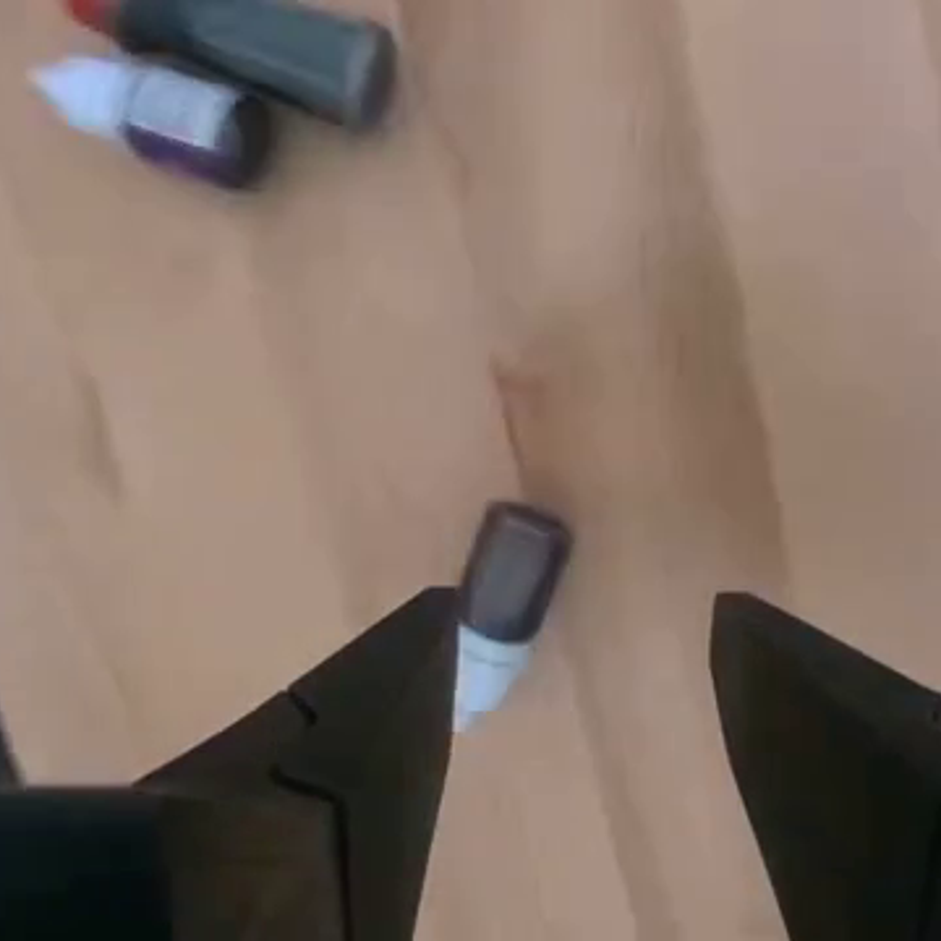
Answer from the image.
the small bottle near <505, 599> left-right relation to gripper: left
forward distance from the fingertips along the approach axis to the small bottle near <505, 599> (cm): 5.3
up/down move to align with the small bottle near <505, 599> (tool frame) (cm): 2.6 down
